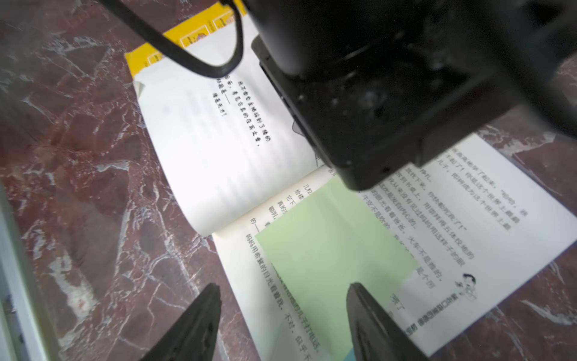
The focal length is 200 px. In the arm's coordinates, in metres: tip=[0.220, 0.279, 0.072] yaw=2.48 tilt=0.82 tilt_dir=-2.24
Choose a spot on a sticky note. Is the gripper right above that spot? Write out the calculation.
Sticky note: at (329, 246)
Where the gripper would land: (283, 281)
Gap right in the picture ≈ 0.032 m
Gap up in the picture ≈ 0.022 m
Picture right, in the arm's axes = (cos(yaw), sin(yaw)) = (cos(2.48), sin(2.48)) = (-0.789, 0.614)
Picture up, in the arm's axes = (-sin(yaw), cos(yaw)) = (-0.614, -0.789)
Move = gap right × picture right + gap up × picture up = 0.032 × (-0.789, 0.614) + 0.022 × (-0.614, -0.789) = (-0.039, 0.002) m
Target = tip + move = (0.220, 0.279) + (-0.039, 0.002) = (0.181, 0.281) m
Distance to move = √((-0.039)² + 0.002²) = 0.039 m
Lined up (within 0.02 m)? 0.039 ≥ 0.02, so no
